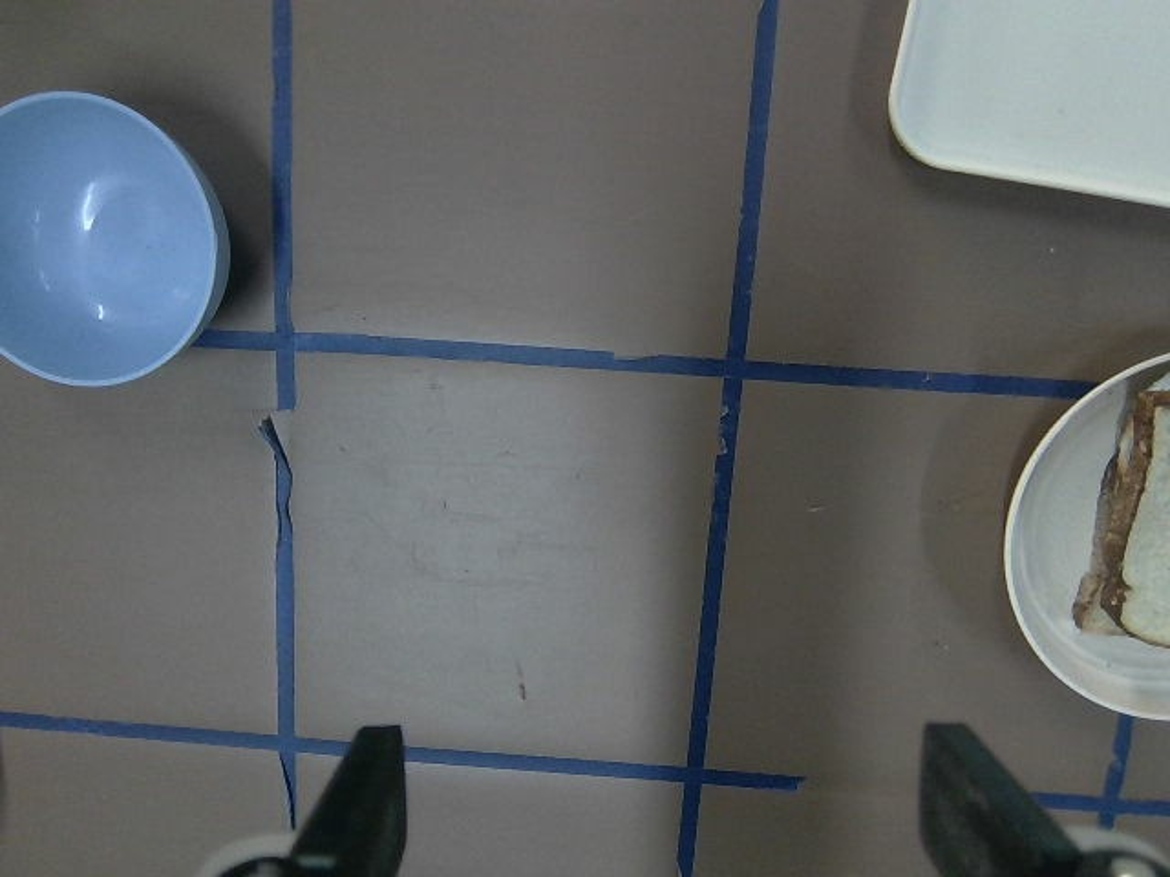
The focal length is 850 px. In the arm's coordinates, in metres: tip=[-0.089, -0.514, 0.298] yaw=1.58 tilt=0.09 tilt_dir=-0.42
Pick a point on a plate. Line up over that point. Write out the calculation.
Plate: pixel (1119, 671)
Where the gripper would land: (634, 441)
Gap right in the image ≈ 0.267 m
Gap up in the image ≈ -0.129 m
Image right, in the arm's axes = (cos(yaw), sin(yaw)) = (cos(1.58), sin(1.58)) = (-0.009, 1.000)
Image up, in the arm's axes = (-sin(yaw), cos(yaw)) = (-1.000, -0.009)
Move = gap right × image right + gap up × image up = 0.267 × (-0.009, 1.000) + (-0.129) × (-1.000, -0.009) = (0.127, 0.268) m
Goal = tip + move = (-0.089, -0.514) + (0.127, 0.268) = (0.038, -0.246) m
Length of the move = √(0.127² + 0.268²) = 0.297 m
Lined up to begin with (within 0.02 m)? 0.297 ≥ 0.02, so no
